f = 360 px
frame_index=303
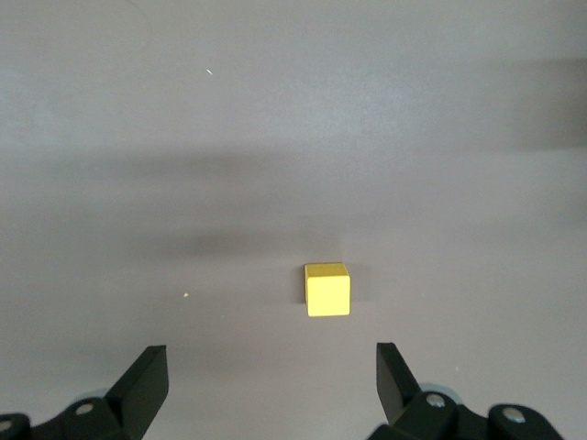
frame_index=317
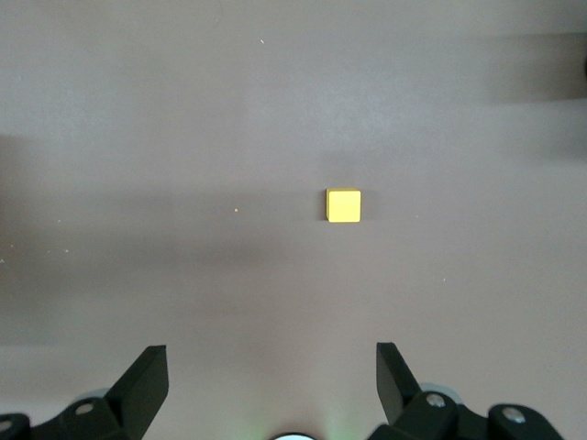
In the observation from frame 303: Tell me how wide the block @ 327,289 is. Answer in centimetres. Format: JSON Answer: {"estimate_cm": 5.4}
